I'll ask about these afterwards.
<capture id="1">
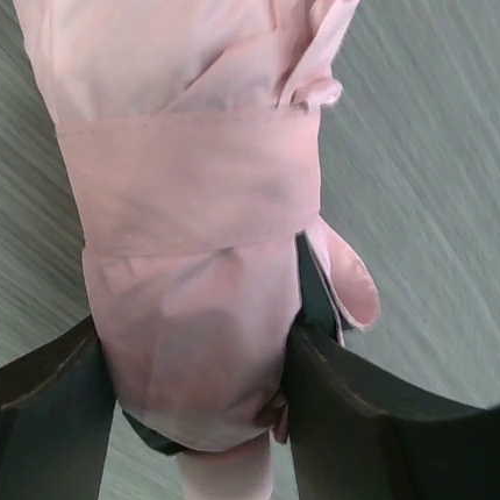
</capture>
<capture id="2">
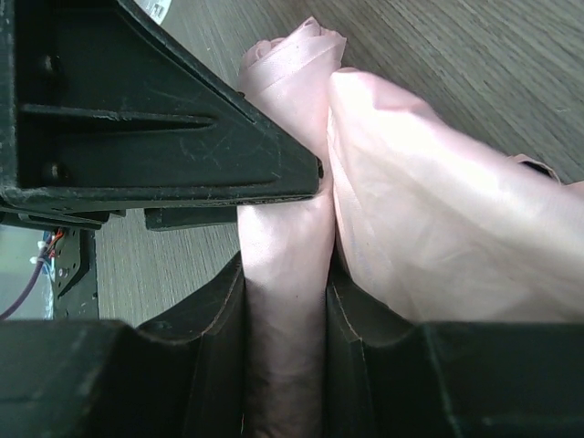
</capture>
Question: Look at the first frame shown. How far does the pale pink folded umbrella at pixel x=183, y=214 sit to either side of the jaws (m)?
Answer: Left 0.003m

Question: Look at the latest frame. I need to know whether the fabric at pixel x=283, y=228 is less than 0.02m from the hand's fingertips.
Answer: Nope

